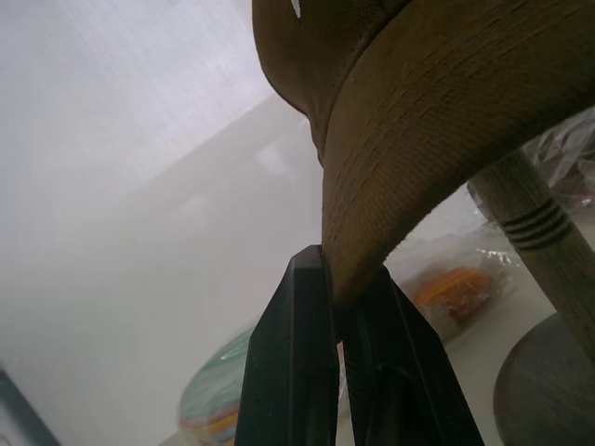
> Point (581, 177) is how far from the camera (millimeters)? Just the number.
413
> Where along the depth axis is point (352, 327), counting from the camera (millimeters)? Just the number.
68
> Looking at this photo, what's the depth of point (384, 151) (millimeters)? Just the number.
63
